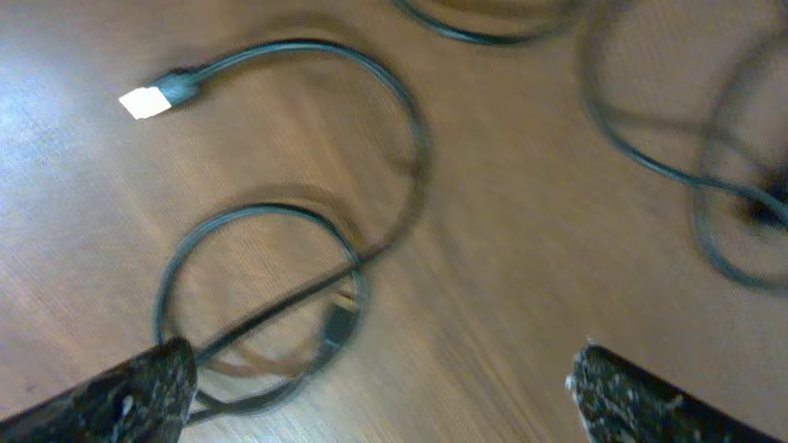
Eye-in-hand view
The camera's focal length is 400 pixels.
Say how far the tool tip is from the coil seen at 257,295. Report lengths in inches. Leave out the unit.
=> 6.1
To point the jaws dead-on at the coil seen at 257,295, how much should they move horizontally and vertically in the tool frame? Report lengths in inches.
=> left 3.1, then down 2.6
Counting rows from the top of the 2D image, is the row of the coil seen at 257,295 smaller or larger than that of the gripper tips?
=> smaller
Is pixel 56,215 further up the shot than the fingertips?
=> yes
